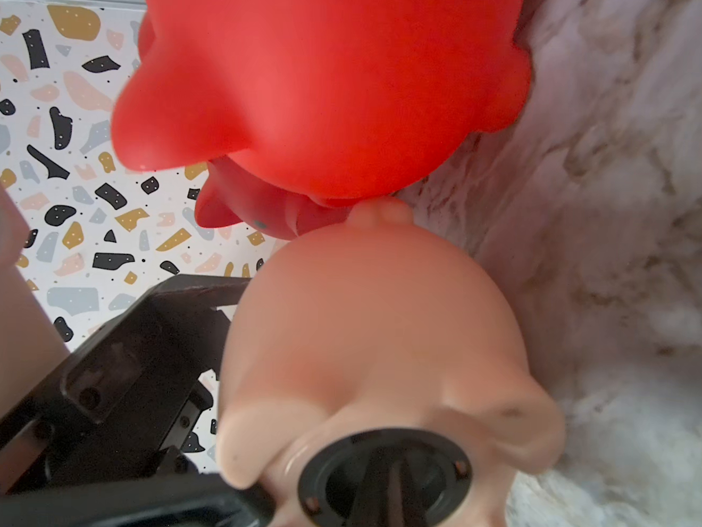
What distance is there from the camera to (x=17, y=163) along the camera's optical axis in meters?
0.610

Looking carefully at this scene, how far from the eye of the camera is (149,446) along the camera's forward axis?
6.04 inches

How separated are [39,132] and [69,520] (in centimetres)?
71.6

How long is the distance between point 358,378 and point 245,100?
6.5 cm

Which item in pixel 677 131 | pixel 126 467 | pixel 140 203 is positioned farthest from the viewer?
pixel 140 203

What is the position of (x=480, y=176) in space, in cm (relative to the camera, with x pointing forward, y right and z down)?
(13.3, 5.0, -3.1)

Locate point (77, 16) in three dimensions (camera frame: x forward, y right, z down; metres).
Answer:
(0.612, -0.420, -0.358)

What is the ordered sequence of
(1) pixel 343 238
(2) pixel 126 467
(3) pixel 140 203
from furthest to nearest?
(3) pixel 140 203 → (2) pixel 126 467 → (1) pixel 343 238

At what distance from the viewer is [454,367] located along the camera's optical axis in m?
0.078

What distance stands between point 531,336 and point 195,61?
0.120 meters

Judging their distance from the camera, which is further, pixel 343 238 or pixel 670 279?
pixel 343 238

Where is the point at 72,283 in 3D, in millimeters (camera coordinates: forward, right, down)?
(637, -451, 32)

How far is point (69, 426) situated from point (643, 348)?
7.19 inches

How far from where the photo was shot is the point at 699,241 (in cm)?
6.6

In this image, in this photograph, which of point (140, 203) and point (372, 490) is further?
point (140, 203)

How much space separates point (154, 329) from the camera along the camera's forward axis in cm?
17.3

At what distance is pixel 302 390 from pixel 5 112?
30.29 inches

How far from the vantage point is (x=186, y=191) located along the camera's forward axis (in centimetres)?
66.6

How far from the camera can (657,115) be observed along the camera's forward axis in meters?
0.071

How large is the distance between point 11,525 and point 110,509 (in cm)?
2.2

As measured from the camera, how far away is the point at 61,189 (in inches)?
24.61

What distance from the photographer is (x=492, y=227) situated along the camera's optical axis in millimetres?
130

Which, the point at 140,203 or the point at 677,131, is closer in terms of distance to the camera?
the point at 677,131
